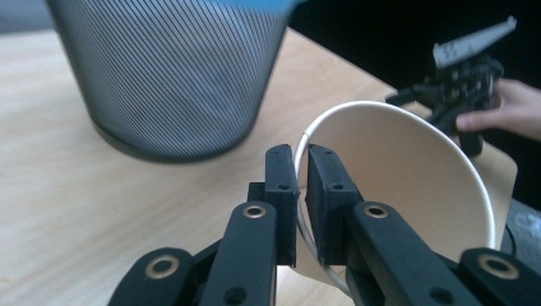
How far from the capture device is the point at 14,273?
0.612ft

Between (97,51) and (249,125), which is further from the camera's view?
(249,125)

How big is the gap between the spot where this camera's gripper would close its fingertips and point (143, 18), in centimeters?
14.6

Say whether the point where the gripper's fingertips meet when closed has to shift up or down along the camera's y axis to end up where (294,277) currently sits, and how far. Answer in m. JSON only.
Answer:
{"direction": "down", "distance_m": 0.099}

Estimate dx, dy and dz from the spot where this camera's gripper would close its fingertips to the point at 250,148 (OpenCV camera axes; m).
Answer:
(-0.033, -0.011, 0.213)

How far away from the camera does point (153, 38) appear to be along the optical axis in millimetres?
187

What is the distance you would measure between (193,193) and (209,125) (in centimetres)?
6.7

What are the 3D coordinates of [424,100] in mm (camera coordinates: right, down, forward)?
(238, -81, 423)

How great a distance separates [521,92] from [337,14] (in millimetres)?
1052

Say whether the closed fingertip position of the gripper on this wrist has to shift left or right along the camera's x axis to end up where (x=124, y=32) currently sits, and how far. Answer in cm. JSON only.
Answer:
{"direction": "left", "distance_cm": 10.8}

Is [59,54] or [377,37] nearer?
[59,54]

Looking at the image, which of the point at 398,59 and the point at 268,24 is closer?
the point at 268,24

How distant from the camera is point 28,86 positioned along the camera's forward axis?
31.3cm

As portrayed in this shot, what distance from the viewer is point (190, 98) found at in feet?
0.76

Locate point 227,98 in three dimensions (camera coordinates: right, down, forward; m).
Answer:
(-0.038, -0.049, 0.249)

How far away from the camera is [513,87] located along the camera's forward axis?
0.34 m

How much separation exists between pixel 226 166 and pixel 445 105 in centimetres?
29.6

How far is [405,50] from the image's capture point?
1.06 m

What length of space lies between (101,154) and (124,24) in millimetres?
143

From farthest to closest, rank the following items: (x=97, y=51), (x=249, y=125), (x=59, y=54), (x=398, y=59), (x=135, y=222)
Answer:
1. (x=398, y=59)
2. (x=59, y=54)
3. (x=249, y=125)
4. (x=135, y=222)
5. (x=97, y=51)

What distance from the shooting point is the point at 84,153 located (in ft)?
0.87

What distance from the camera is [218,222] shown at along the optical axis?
249 mm

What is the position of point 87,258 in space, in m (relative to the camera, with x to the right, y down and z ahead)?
(-0.135, 0.079, 0.203)

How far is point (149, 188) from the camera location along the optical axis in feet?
0.84

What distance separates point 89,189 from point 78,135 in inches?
2.89

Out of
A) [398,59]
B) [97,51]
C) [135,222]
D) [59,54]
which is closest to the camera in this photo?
[97,51]

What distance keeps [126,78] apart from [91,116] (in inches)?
4.12
